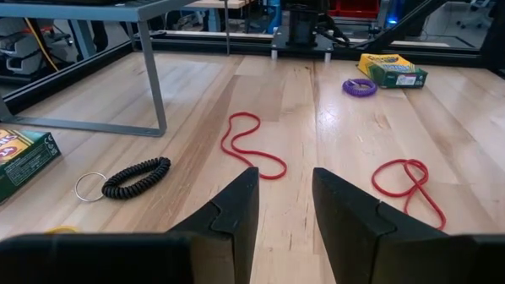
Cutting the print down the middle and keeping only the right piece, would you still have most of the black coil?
No.
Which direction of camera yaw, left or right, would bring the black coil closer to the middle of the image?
Left.
